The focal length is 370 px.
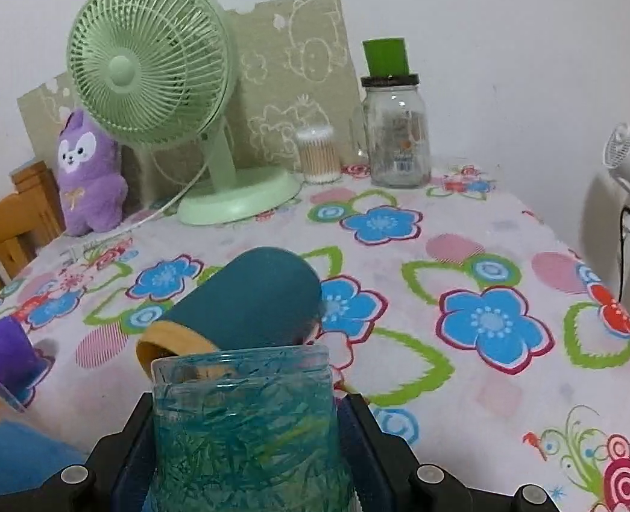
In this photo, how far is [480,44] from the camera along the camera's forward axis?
1.607ft

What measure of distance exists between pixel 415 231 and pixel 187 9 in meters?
0.310

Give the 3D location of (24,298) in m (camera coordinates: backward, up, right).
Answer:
(-0.365, -0.043, -0.367)

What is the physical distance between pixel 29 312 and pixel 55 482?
386 mm

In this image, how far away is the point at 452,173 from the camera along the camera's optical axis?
49.4cm

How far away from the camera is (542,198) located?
0.605 m

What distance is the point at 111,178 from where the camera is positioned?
50.8 centimetres

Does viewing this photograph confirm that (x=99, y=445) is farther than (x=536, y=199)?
No

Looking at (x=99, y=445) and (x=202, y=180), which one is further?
(x=202, y=180)

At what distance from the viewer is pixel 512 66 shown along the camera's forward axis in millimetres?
501

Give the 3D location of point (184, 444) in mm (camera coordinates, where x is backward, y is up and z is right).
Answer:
(-81, -48, -32)

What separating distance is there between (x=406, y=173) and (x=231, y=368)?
1.316ft

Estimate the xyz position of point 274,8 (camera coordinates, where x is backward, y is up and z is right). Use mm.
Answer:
(-474, 380, -43)

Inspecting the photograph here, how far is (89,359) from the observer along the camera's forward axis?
242 millimetres

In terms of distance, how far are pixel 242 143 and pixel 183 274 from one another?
1.005 feet

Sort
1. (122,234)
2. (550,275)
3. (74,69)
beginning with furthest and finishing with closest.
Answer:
(122,234) > (74,69) > (550,275)

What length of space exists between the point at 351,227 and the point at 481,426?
252mm

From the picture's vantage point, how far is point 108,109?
1.155 ft

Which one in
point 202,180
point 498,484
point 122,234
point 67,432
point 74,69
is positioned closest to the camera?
point 498,484

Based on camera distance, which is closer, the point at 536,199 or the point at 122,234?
the point at 122,234

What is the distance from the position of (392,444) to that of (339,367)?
0.126 meters

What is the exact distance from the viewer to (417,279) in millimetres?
280

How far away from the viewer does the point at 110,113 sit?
14.00 inches
